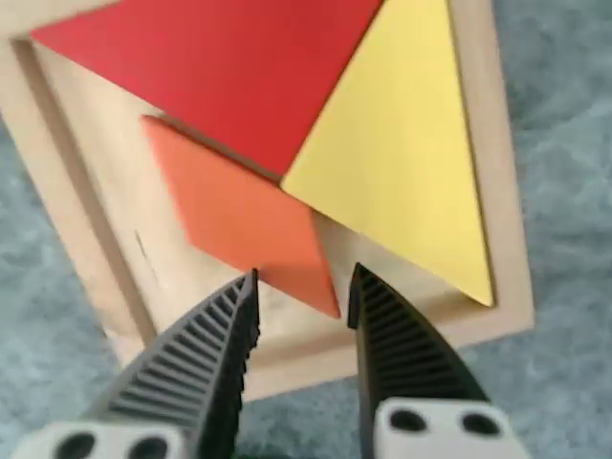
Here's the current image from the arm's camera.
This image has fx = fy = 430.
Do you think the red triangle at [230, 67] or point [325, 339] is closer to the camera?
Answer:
red triangle at [230, 67]
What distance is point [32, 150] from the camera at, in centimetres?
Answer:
11
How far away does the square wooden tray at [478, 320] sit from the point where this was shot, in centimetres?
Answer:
13
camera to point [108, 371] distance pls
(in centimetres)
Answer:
14
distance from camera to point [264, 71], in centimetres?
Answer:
11
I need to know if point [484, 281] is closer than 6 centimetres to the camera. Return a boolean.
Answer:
false
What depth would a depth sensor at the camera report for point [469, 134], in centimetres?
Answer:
11
